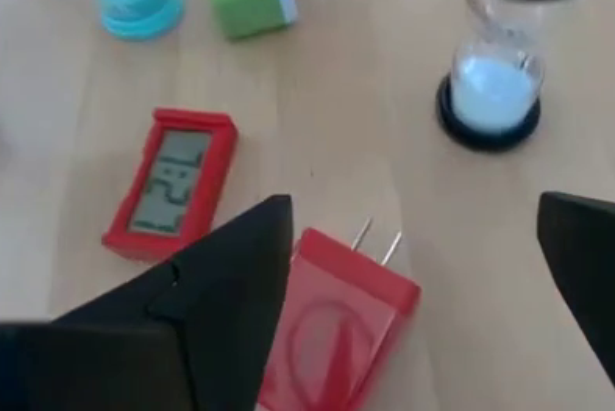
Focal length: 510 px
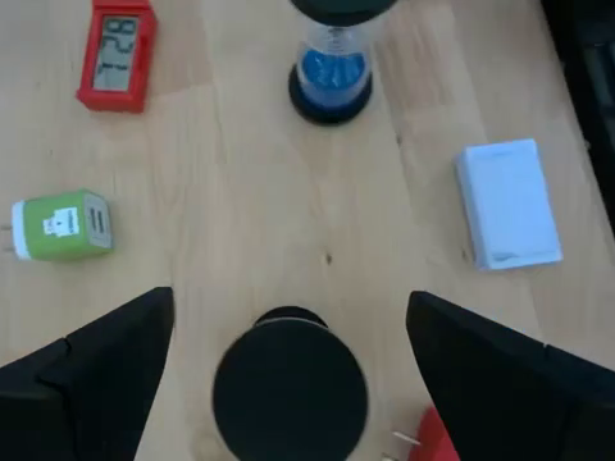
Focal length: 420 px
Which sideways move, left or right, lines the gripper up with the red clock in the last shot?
left
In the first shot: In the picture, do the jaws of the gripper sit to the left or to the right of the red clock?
right
